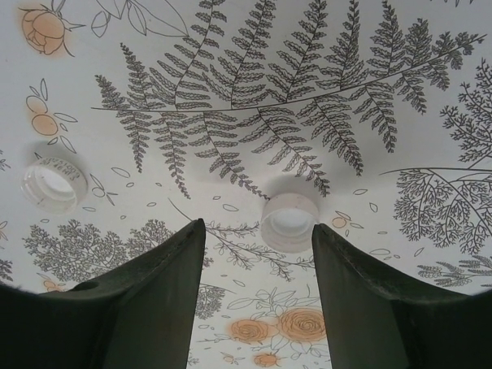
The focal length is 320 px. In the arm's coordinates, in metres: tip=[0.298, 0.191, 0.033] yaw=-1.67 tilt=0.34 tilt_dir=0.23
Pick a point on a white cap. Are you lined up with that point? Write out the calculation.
White cap: at (55, 184)
Where the gripper would land: (262, 205)
Offset right in the image ≈ -0.113 m
Offset up in the image ≈ 0.005 m
Image right, in the arm's axes = (cos(yaw), sin(yaw)) = (cos(-1.67), sin(-1.67)) = (-0.099, -0.995)
Image up, in the arm's axes = (-sin(yaw), cos(yaw)) = (0.995, -0.099)
Move = offset right × image right + offset up × image up = -0.113 × (-0.099, -0.995) + 0.005 × (0.995, -0.099) = (0.016, 0.112) m
Goal = tip + move = (0.298, 0.191) + (0.016, 0.112) = (0.314, 0.303) m
Length of the move = √(0.016² + 0.112²) = 0.113 m
Lined up (within 0.02 m)? 0.113 ≥ 0.02, so no
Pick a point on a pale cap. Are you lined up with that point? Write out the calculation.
Pale cap: at (289, 219)
Where the gripper would land: (262, 205)
Offset right in the image ≈ 0.015 m
Offset up in the image ≈ -0.008 m
Image right, in the arm's axes = (cos(yaw), sin(yaw)) = (cos(-1.67), sin(-1.67)) = (-0.099, -0.995)
Image up, in the arm's axes = (-sin(yaw), cos(yaw)) = (0.995, -0.099)
Move = offset right × image right + offset up × image up = 0.015 × (-0.099, -0.995) + (-0.008) × (0.995, -0.099) = (-0.009, -0.014) m
Goal = tip + move = (0.298, 0.191) + (-0.009, -0.014) = (0.289, 0.177) m
Length of the move = √((-0.009)² + (-0.014)²) = 0.017 m
Lined up (within 0.02 m)? 0.017 < 0.02, so yes
